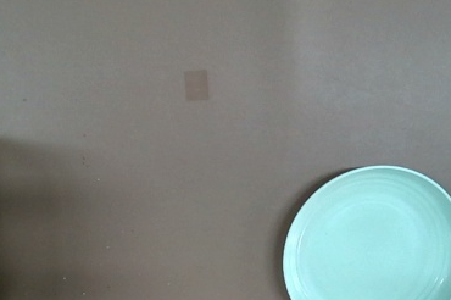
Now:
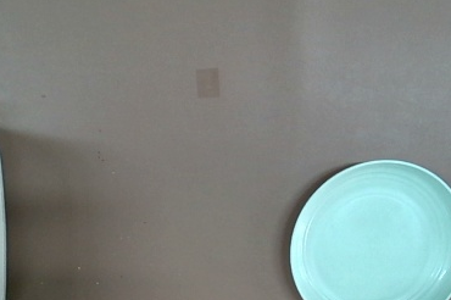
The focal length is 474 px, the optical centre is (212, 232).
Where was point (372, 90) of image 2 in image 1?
[367, 93]
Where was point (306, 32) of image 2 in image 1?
[299, 32]
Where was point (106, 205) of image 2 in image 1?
[92, 213]
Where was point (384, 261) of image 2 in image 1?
[380, 269]
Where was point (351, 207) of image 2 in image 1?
[346, 214]
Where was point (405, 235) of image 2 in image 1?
[401, 243]
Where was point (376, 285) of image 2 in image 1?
[371, 294]
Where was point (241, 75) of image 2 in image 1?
[232, 77]
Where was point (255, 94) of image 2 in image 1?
[246, 97]
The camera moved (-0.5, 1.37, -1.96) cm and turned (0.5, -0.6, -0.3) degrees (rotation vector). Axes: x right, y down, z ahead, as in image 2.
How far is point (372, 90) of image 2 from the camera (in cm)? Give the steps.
Same point in image 1: (367, 93)
Lens distortion: small
With the camera's turn undone = (367, 93) rotated by (-0.5, 0.6, 0.3) degrees = (373, 98)
Disparity in y = 98 - 90 = 8 px, too small to triangulate
Depth ≈ 50.8 cm
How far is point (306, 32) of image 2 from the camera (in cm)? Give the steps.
Same point in image 1: (299, 32)
Lens distortion: small
With the camera's turn undone = (299, 32) rotated by (-0.5, 0.6, 0.3) degrees = (305, 37)
Disparity in y = 37 - 32 = 5 px, too small to triangulate
Depth ≈ 49.6 cm
